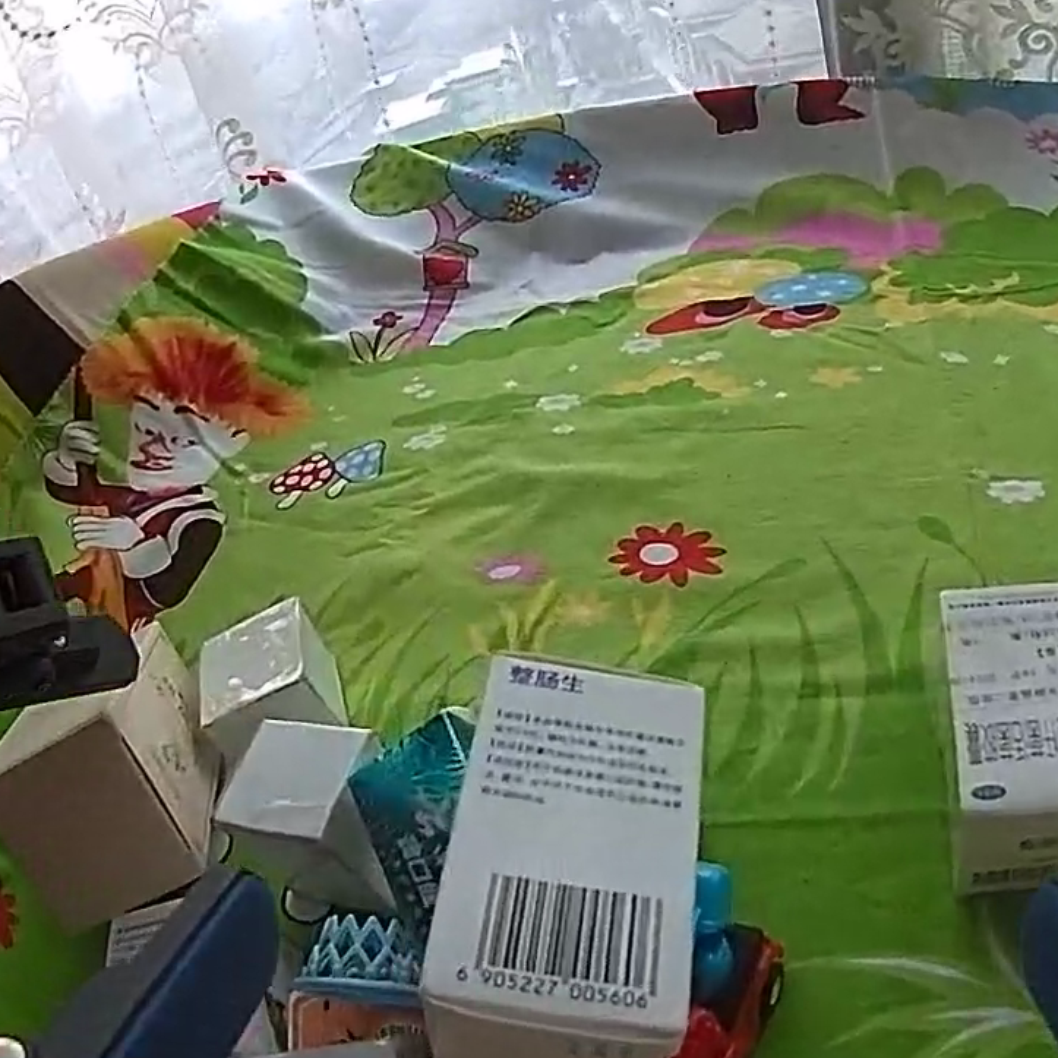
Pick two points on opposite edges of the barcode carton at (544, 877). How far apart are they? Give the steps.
Physical span ≈ 3.9 cm
Edges: (445, 860), (695, 903)
Span in the image = √((695 - 445)² + (903 - 860)²) = 254 px
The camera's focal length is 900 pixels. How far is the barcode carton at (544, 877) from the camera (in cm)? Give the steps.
Distance = focal length × physical span / span in the image = 900 × 3.9 / 254 = 13.8 cm
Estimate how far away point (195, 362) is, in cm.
43.1
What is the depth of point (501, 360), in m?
0.443
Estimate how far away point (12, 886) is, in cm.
25.7
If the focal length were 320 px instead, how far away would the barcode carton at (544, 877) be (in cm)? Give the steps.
Distance = focal length × physical span / span in the image = 320 × 3.9 / 254 = 4.9 cm
